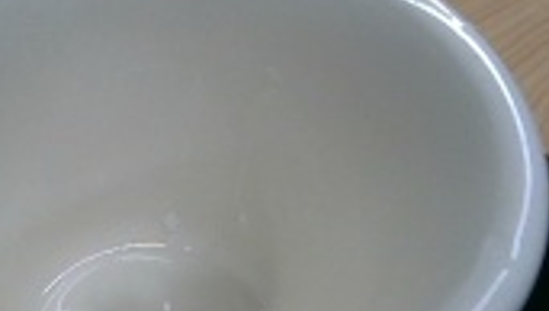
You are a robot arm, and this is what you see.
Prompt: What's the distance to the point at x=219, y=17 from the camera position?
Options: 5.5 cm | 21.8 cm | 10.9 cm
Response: 10.9 cm

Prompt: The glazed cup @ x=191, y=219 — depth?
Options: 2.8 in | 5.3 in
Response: 5.3 in

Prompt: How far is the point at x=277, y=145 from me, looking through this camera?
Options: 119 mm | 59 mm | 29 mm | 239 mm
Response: 119 mm

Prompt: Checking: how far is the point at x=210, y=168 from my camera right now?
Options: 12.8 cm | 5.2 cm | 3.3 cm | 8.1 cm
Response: 12.8 cm

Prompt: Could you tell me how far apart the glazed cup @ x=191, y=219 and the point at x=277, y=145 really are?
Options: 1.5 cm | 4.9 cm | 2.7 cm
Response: 2.7 cm

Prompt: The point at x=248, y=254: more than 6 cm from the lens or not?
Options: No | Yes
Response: Yes

